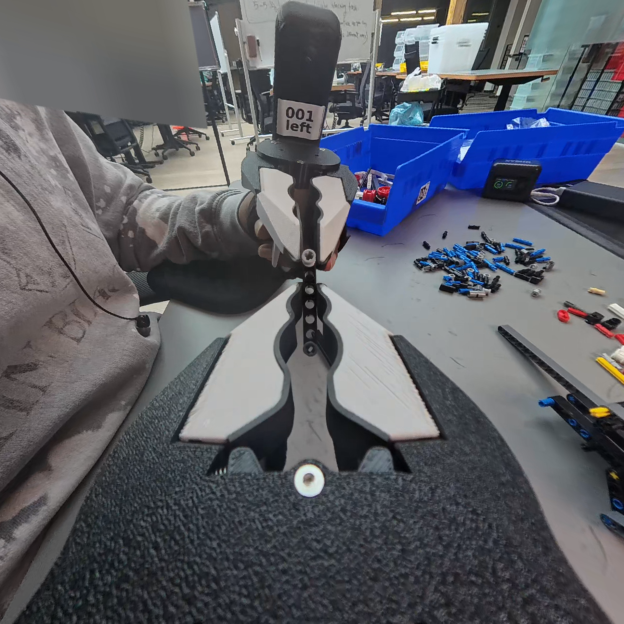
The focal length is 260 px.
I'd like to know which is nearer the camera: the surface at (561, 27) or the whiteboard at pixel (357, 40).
Comparing the surface at (561, 27) and the whiteboard at pixel (357, 40), the smaller distance from the camera belongs to the whiteboard at pixel (357, 40).
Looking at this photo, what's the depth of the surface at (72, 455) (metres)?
From the lens, the surface at (72, 455) is about 0.177 m away.
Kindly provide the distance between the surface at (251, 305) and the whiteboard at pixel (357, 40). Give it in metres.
Between the surface at (251, 305) and the whiteboard at pixel (357, 40), the distance is 2.464 m.
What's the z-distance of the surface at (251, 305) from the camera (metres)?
In camera coordinates, the surface at (251, 305) has a depth of 0.302 m.
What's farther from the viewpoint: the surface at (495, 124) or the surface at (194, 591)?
Given the surface at (495, 124) and the surface at (194, 591), the farther one from the lens is the surface at (495, 124).
